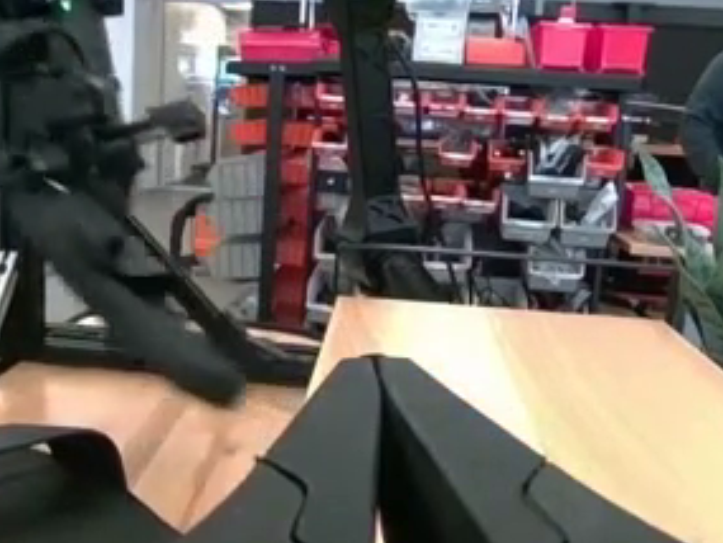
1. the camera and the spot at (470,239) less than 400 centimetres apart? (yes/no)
yes
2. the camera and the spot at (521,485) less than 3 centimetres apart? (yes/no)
no
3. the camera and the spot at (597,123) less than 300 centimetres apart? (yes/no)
yes
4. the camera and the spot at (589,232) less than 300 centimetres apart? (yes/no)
yes
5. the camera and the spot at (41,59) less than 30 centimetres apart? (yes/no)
no
